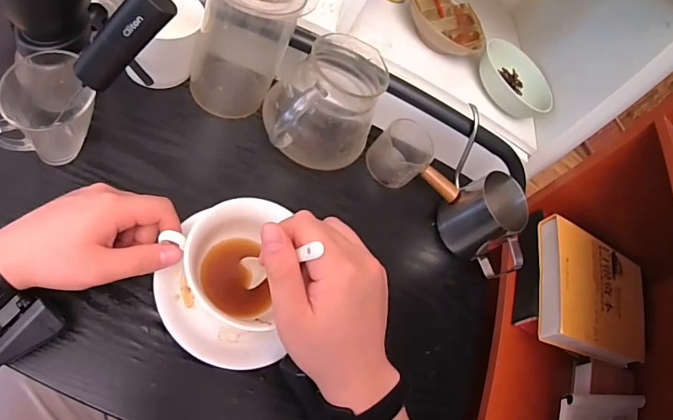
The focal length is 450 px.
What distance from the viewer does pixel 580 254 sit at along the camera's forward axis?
580 millimetres

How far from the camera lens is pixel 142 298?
1.128 feet

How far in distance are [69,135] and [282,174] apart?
0.22 metres

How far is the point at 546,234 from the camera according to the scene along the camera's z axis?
602mm

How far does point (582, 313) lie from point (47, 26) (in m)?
0.69

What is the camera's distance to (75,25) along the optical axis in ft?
1.03

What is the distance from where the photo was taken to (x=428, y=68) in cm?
60.2

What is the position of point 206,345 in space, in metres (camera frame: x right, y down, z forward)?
(-0.103, 0.110, 0.339)

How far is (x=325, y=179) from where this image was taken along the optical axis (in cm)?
47.6

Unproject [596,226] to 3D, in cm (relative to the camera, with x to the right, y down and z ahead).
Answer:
(42.3, 1.9, 62.9)

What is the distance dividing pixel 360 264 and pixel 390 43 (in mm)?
408

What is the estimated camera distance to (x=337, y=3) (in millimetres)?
580

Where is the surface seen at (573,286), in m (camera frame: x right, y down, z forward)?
(0.335, 0.095, 0.549)

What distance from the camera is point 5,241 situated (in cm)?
25.3

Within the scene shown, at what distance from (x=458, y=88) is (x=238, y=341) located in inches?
18.22

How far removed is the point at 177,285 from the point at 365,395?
179 mm

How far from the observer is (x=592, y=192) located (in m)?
0.61
